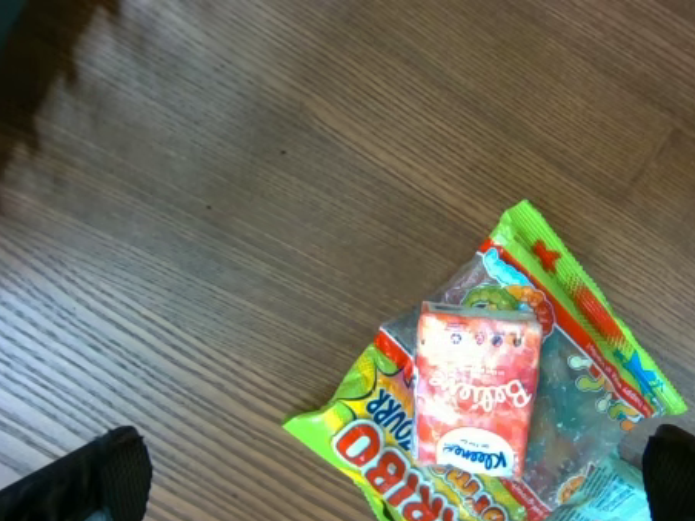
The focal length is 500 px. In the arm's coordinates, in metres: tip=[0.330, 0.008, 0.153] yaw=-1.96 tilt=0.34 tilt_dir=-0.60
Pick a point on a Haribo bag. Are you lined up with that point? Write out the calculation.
Haribo bag: at (451, 509)
Going straight down, the gripper lands at: (375, 302)
Error right in the image ≈ 0.037 m
Error up in the image ≈ -0.101 m
Image right, in the arm's axes = (cos(yaw), sin(yaw)) = (cos(-1.96), sin(-1.96)) = (-0.379, -0.925)
Image up, in the arm's axes = (-sin(yaw), cos(yaw)) = (0.925, -0.379)
Move = error right × image right + error up × image up = 0.037 × (-0.379, -0.925) + (-0.101) × (0.925, -0.379) = (-0.107, 0.004) m
Target = tip + move = (0.330, 0.008) + (-0.107, 0.004) = (0.223, 0.012) m
Length of the move = √((-0.107)² + 0.004²) = 0.107 m
Lined up (within 0.02 m)? 0.107 ≥ 0.02, so no
